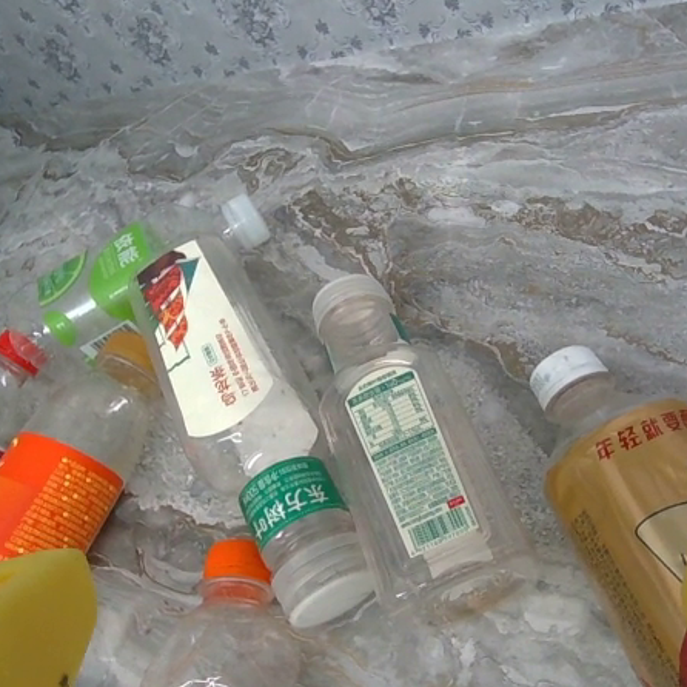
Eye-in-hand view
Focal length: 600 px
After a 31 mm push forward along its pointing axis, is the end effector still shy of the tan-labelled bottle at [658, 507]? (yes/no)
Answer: yes
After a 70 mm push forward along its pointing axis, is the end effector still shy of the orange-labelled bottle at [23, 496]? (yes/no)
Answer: yes
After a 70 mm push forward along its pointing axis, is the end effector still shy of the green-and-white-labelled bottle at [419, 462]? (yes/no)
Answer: yes
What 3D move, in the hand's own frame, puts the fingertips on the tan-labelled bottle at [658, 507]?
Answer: right: 83 mm; down: 50 mm; forward: 74 mm
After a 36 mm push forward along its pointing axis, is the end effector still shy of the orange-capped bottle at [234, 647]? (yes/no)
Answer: yes
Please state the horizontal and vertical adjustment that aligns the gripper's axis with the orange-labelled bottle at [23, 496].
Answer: left: 163 mm; down: 105 mm
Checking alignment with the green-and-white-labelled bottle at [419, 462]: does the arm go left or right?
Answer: right
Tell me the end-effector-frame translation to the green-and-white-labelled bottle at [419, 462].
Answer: right: 13 mm; down: 61 mm; forward: 112 mm
